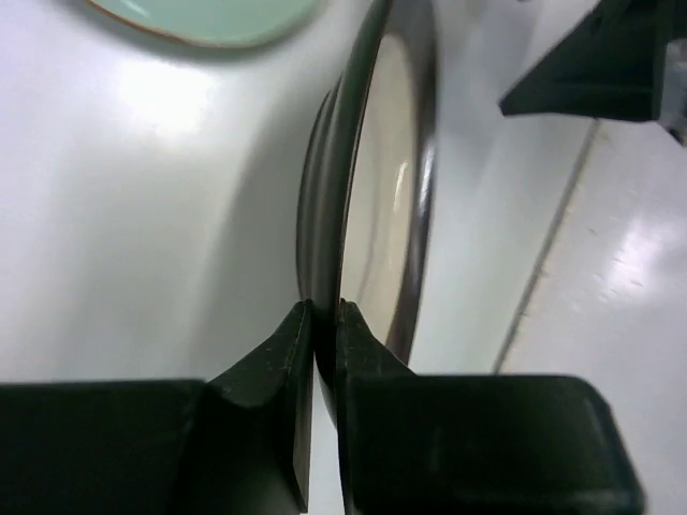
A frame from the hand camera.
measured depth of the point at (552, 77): 21.5 centimeters.
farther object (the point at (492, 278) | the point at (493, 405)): The point at (492, 278).
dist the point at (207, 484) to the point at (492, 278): 34.7 centimeters.
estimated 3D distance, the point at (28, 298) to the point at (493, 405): 25.9 centimeters.
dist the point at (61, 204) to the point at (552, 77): 26.5 centimeters.
